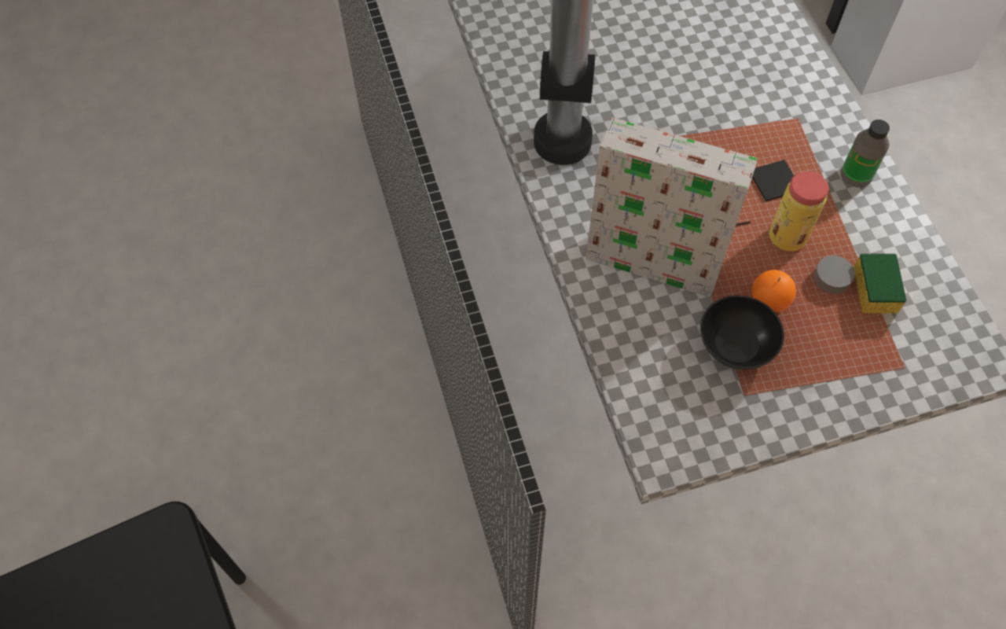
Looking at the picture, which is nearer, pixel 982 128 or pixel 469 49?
pixel 469 49

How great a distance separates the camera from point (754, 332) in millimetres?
1521

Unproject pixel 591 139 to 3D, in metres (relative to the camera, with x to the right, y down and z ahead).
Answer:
(0.149, -0.294, 1.678)

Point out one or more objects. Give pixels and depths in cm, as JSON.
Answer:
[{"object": "bottle", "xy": [866, 155], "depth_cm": 159.4}, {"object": "bowl", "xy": [742, 332], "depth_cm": 152.2}]

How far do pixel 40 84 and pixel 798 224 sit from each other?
92.83 inches

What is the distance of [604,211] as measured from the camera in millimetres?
1468

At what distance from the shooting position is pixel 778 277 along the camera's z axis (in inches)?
59.28

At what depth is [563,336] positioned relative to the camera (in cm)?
250.9

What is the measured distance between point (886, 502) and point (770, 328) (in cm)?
100.5

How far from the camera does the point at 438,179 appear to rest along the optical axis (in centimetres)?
275.4

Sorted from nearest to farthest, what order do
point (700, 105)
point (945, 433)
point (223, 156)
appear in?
point (700, 105), point (945, 433), point (223, 156)

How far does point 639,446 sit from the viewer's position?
1436 millimetres

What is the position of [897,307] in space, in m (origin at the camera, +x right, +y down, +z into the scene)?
(0.603, -0.011, 1.523)

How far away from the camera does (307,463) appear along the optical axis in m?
2.344

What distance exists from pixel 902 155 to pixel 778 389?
1590 mm

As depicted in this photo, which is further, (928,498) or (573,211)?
(928,498)

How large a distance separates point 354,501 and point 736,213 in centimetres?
127.9

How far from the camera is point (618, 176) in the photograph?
138.9 cm
